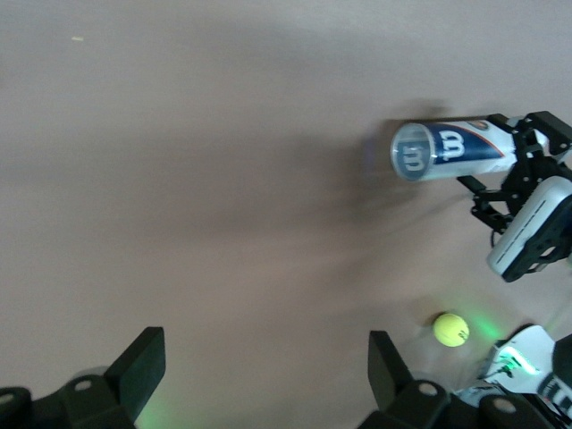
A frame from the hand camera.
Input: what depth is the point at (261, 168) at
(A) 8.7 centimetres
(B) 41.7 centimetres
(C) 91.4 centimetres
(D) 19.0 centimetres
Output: B
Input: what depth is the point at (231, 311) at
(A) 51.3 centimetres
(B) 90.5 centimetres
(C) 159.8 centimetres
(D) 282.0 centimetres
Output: A
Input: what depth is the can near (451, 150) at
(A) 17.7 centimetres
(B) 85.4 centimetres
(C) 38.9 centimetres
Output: C
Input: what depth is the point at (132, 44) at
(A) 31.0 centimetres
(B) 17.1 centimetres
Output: A
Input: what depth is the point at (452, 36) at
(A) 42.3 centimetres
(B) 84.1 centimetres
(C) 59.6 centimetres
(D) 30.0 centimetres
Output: A
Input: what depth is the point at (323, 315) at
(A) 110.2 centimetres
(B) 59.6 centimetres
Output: B
